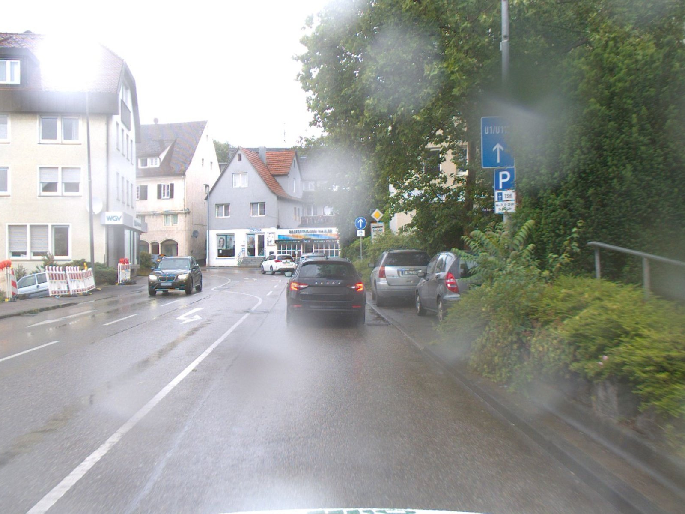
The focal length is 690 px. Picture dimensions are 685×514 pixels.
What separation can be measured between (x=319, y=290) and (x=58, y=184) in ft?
92.7

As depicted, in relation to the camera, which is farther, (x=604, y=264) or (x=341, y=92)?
(x=341, y=92)

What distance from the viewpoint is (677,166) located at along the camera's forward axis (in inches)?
360

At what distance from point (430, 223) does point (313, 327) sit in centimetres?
1345

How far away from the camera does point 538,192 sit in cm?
1035

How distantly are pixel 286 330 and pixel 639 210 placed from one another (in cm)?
743

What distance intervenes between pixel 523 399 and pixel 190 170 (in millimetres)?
68561

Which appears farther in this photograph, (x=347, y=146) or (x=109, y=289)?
(x=109, y=289)

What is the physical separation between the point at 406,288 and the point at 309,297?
22.5 ft

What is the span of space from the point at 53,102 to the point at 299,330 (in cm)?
2906

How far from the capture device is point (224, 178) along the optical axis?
70.4 meters

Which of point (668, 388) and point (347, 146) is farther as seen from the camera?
point (347, 146)

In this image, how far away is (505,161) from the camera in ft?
41.5

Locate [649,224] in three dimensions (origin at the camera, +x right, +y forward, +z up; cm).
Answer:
(405, 922, 41)

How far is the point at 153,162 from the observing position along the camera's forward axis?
74.0 meters

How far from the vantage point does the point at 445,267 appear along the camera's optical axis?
1292cm

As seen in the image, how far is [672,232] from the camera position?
9.10m

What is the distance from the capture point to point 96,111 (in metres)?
37.6

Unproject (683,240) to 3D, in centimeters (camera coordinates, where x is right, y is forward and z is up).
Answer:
(444, 912, 20)

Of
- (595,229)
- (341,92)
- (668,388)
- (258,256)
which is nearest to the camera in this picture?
(668,388)

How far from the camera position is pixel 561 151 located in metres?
9.86

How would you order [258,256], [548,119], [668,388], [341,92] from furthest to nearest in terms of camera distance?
[258,256] → [341,92] → [548,119] → [668,388]

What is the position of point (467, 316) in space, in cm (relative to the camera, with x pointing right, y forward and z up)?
(177, 984, -80)
